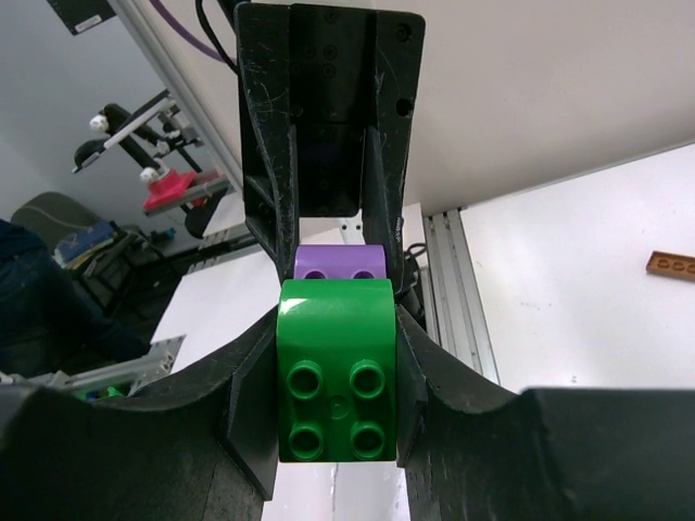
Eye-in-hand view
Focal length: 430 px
Q: Distance from the end of the fingers to the green lego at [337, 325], please. I need it in millimetres.
A: 36 mm.
